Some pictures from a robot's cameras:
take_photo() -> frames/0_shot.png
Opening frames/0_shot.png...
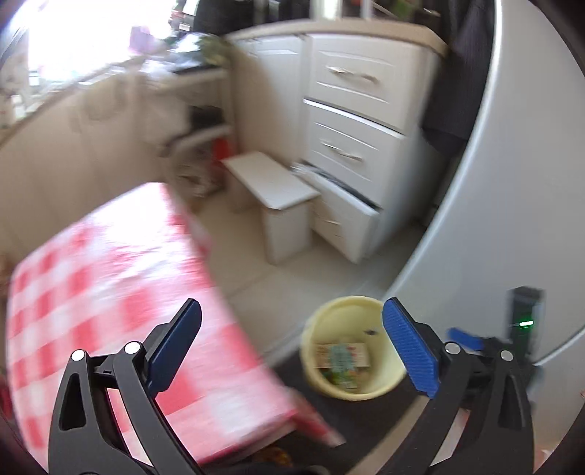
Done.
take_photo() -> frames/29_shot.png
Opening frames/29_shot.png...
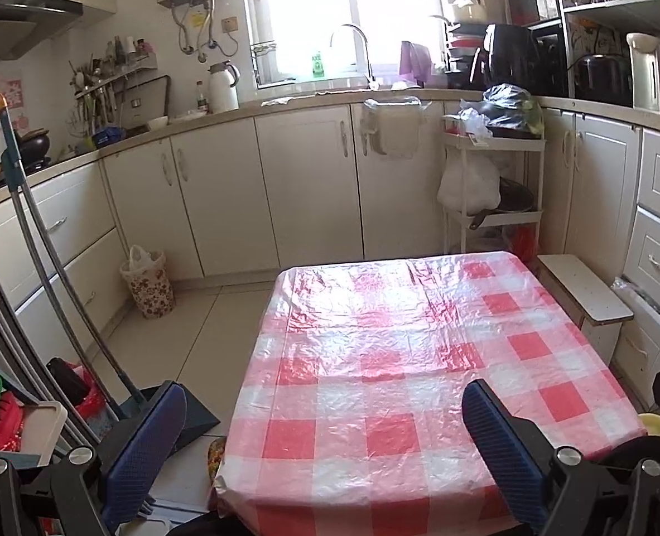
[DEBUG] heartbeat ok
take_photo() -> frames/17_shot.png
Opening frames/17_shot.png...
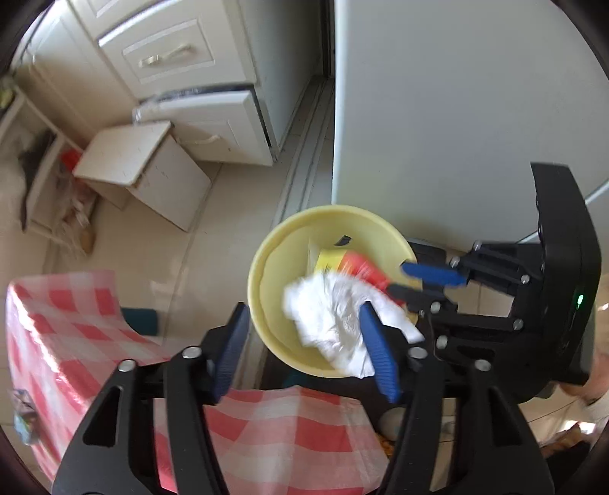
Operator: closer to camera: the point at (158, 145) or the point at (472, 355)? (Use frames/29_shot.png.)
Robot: The point at (472, 355).
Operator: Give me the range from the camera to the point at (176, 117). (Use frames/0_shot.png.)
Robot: 734mm.
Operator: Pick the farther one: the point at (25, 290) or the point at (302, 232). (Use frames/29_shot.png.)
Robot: The point at (302, 232).
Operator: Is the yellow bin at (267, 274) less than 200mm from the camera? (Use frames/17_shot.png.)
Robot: Nope.
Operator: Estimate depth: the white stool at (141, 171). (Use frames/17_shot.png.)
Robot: 373mm.
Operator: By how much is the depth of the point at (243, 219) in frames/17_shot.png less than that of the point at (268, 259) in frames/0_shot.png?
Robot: 236mm.
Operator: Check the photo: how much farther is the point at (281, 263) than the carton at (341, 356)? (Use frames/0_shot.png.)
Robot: 331mm.
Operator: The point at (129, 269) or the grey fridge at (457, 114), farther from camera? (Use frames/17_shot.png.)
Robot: The point at (129, 269).
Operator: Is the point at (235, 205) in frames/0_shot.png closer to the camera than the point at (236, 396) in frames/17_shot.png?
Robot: Nope.
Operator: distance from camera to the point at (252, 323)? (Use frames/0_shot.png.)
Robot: 660mm.
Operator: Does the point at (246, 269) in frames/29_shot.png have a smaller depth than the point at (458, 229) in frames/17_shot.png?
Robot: Nope.
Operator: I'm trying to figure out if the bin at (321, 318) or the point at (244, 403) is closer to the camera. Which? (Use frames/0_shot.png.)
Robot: The point at (244, 403).
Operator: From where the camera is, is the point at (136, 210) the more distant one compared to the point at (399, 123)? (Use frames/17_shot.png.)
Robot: Yep.
